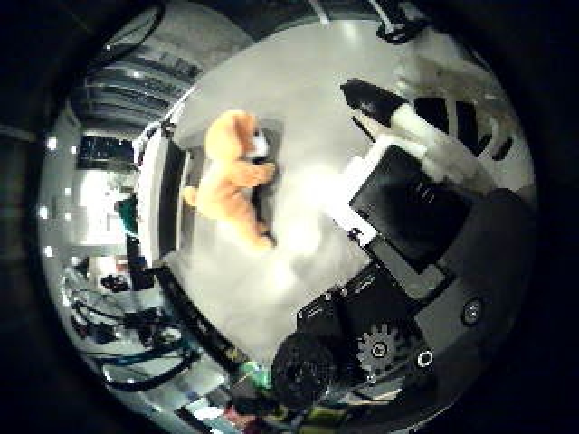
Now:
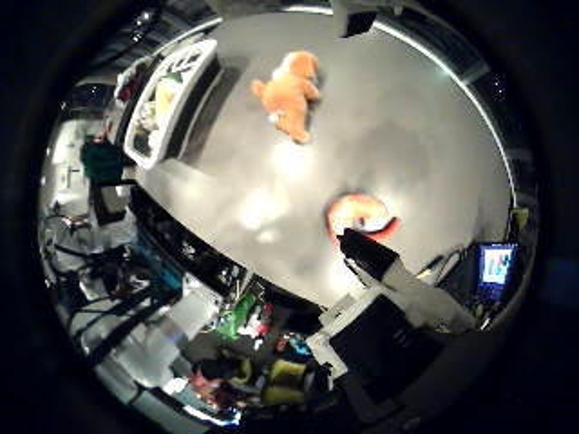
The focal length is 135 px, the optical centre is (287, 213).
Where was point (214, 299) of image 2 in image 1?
[222, 372]
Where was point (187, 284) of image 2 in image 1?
[202, 354]
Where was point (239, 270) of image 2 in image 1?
hidden
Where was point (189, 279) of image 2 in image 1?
[202, 351]
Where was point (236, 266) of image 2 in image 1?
hidden
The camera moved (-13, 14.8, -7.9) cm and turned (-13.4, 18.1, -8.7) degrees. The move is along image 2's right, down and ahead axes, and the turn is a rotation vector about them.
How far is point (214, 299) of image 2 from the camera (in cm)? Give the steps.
Same point in image 1: (222, 372)
Lens distortion: too large to triangulate
Estimated depth ≈ 30.4 cm
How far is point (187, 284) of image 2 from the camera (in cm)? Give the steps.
Same point in image 1: (202, 354)
Lens distortion: too large to triangulate
Estimated depth ≈ 32.0 cm
